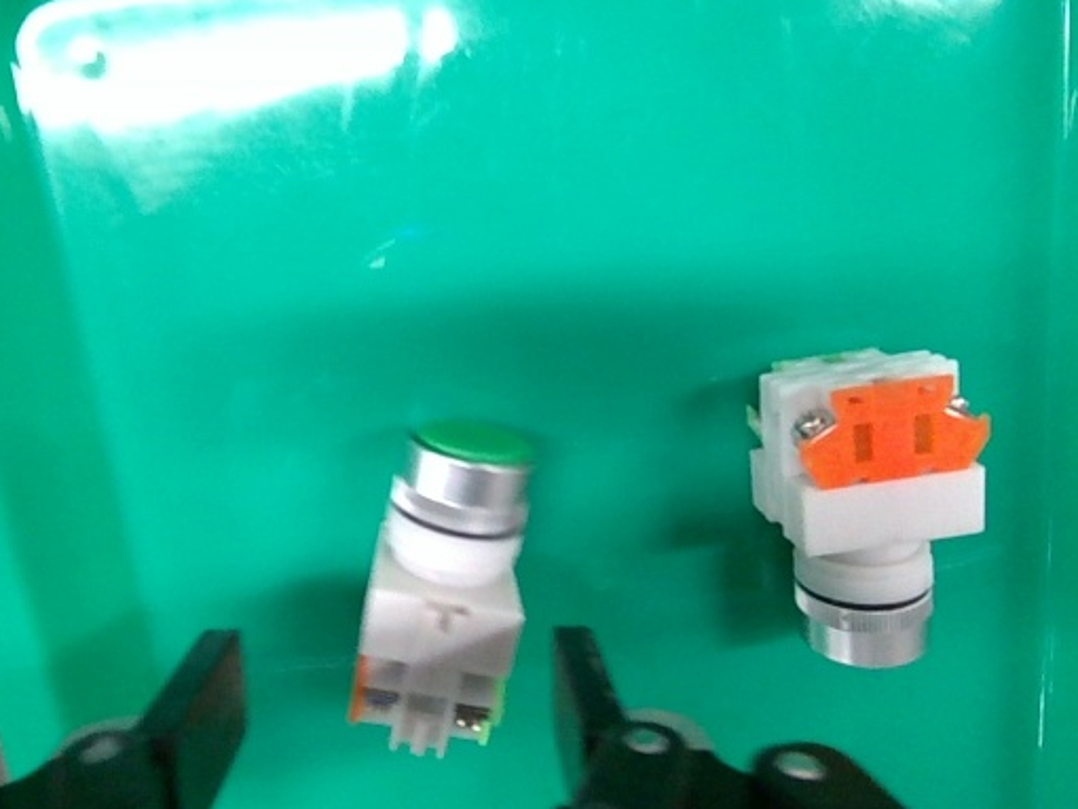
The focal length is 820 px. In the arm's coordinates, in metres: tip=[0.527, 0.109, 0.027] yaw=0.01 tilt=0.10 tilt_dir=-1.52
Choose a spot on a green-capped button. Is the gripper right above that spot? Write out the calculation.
Green-capped button: pixel (444, 586)
Where the gripper would land: (398, 702)
Error right in the image ≈ 0.010 m
Error up in the image ≈ 0.025 m
Image right, in the arm's axes = (cos(yaw), sin(yaw)) = (cos(0.01), sin(0.01)) = (1.000, 0.010)
Image up, in the arm's axes = (-sin(yaw), cos(yaw)) = (-0.010, 1.000)
Move = error right × image right + error up × image up = 0.010 × (1.000, 0.010) + 0.025 × (-0.010, 1.000) = (0.010, 0.025) m
Target = tip + move = (0.527, 0.109) + (0.010, 0.025) = (0.537, 0.134) m
Length of the move = √(0.010² + 0.025²) = 0.027 m
Lined up (within 0.02 m)? 0.027 ≥ 0.02, so no
